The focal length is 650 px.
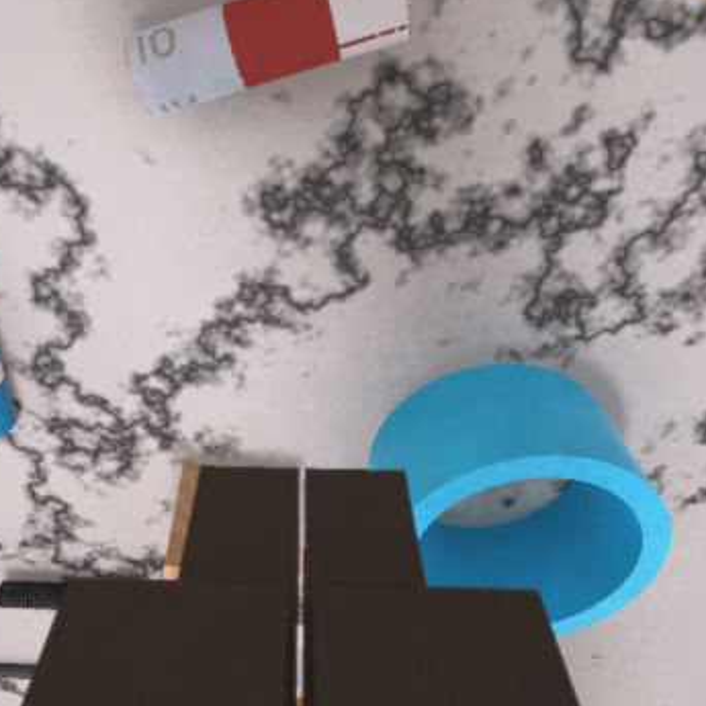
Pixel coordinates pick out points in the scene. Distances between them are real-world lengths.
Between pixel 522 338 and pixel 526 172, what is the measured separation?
6.0 centimetres

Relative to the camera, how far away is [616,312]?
234 mm

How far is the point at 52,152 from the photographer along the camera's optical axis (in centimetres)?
18.4

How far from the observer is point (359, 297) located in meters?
0.222

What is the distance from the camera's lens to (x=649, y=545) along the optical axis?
0.229 m

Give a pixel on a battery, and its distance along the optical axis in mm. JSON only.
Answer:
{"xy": [271, 33], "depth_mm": 155}

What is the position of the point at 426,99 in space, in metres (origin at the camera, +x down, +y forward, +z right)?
(-0.073, 0.188, 0.020)

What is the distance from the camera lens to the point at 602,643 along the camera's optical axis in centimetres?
34.4

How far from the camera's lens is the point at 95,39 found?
169 mm

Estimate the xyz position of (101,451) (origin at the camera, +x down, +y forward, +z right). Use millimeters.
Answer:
(39, 249, -100)

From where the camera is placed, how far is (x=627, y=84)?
192mm

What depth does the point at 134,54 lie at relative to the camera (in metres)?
0.155
